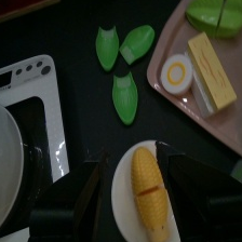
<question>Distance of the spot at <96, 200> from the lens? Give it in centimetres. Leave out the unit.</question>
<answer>12.0</answer>
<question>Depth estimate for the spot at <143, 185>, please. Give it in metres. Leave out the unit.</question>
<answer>0.188</answer>
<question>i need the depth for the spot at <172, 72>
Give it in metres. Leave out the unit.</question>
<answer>0.226</answer>
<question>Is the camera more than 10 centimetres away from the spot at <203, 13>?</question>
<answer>yes</answer>
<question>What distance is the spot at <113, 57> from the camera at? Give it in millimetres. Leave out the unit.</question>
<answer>253</answer>
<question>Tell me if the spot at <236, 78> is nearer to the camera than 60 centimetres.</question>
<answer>yes</answer>
